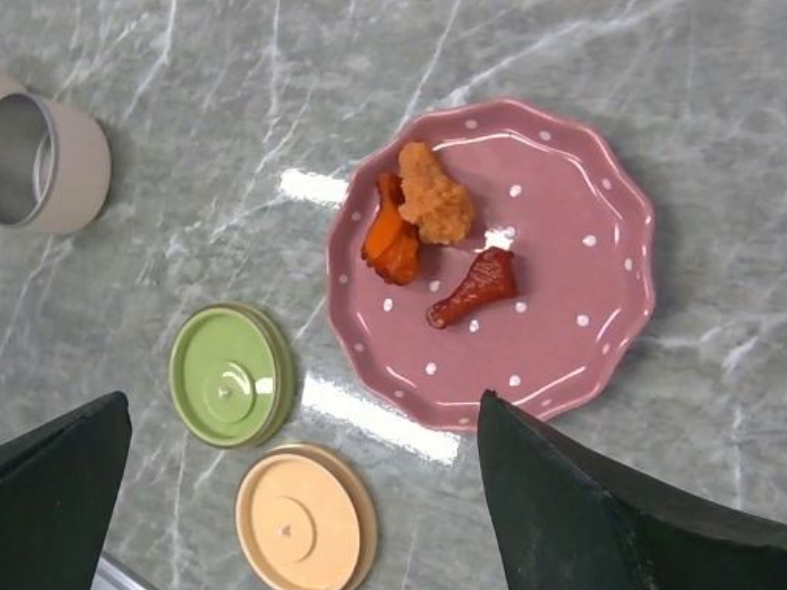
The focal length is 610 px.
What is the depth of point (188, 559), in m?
0.507
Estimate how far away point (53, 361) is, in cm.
59.2
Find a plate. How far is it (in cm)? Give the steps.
Position in the image: (573, 274)
Edges: (327, 290), (653, 239)
Size in the image = √((653 − 327)² + (290 − 239)²) = 330 px
Physical size ≈ 19.2 cm
Distance from the camera = focal length × physical size ÷ size in the image = 610 × 19.2 ÷ 330 = 35.5 cm
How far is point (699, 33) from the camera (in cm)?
31.6
